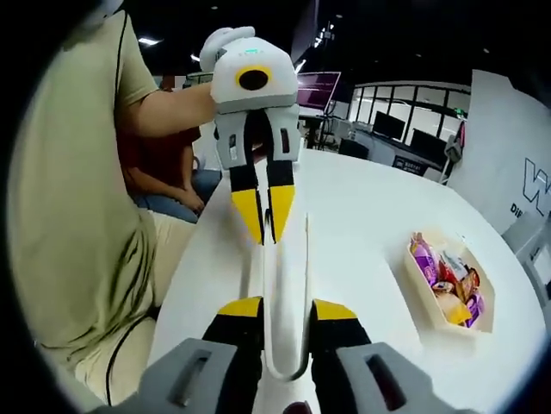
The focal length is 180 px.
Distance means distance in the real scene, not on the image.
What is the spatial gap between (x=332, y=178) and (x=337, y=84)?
1.809 feet

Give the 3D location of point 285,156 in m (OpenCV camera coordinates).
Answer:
(0.000, -0.053, 0.151)

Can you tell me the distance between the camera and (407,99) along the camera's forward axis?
2940mm

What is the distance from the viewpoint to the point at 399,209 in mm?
357

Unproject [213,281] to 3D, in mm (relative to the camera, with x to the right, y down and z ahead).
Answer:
(-71, 63, 163)

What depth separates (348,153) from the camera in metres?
2.538

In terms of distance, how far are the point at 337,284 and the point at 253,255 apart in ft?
0.321

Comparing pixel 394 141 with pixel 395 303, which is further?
pixel 394 141

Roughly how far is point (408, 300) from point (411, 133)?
4.512 metres

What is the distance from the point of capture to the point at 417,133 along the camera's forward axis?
8.719ft

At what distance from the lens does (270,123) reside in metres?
0.151

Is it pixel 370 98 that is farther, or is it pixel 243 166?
pixel 370 98

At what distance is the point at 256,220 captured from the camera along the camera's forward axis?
0.485ft

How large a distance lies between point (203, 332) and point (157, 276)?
223mm

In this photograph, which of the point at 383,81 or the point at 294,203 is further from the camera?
the point at 383,81

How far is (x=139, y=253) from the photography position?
219 millimetres

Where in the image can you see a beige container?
[449, 289]

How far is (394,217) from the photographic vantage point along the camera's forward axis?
0.320 meters
